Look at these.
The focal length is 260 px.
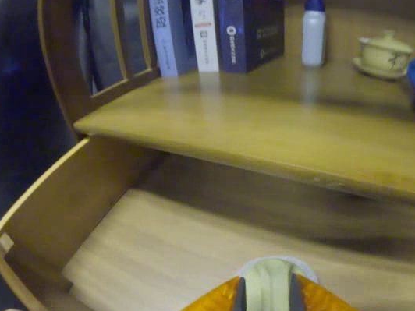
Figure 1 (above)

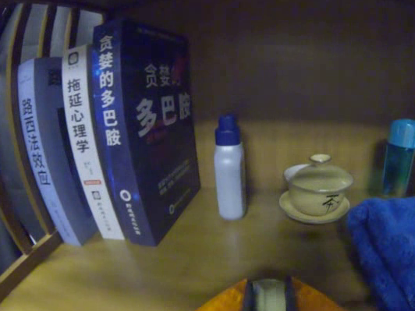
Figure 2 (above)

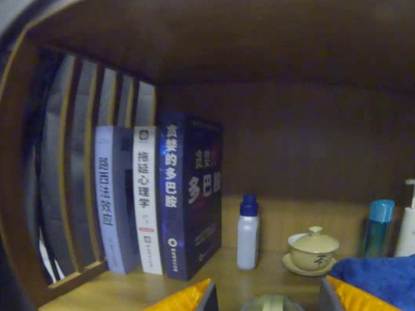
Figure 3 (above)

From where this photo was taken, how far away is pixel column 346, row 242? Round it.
40 cm
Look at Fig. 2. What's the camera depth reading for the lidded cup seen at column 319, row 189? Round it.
24 cm
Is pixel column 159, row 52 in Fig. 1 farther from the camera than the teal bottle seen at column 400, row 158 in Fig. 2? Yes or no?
Yes
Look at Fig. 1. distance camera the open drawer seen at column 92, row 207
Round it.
29 cm
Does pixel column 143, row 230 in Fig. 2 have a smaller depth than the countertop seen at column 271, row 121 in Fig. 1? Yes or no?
No
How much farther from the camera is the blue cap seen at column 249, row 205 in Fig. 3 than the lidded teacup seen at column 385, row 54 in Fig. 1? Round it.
12 cm
